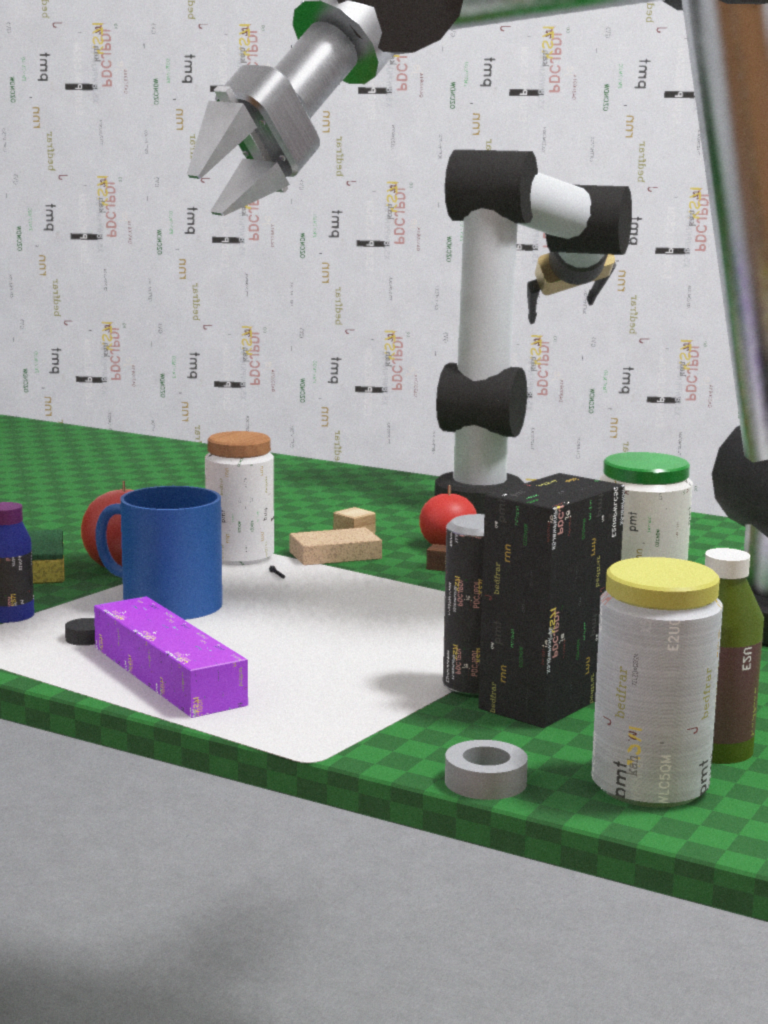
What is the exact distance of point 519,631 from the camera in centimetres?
113.5

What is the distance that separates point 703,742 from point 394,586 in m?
0.509

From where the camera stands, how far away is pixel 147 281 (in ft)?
12.733

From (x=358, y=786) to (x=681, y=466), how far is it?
0.553 meters

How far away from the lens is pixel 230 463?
149.9 cm

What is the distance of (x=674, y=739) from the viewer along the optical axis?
3.260 ft

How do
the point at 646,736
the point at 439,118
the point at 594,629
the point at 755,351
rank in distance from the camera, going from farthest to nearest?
the point at 439,118, the point at 755,351, the point at 594,629, the point at 646,736

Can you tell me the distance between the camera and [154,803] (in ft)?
10.418

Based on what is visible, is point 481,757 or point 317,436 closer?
point 481,757

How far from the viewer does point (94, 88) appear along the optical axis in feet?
12.397

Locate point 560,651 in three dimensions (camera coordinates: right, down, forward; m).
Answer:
(0.129, 0.102, 1.137)

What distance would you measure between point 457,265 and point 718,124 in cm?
256.8

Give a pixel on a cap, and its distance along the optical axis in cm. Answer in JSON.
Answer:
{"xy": [80, 632], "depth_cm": 129.3}

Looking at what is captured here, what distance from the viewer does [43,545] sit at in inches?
58.45

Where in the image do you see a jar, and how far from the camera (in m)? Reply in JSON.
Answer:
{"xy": [243, 494], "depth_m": 1.506}

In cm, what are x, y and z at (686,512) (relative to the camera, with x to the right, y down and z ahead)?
(28.6, 0.0, 147.1)

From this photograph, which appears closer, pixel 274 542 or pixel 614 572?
pixel 614 572

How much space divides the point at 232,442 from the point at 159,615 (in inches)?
11.36

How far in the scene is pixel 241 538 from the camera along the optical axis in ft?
4.976
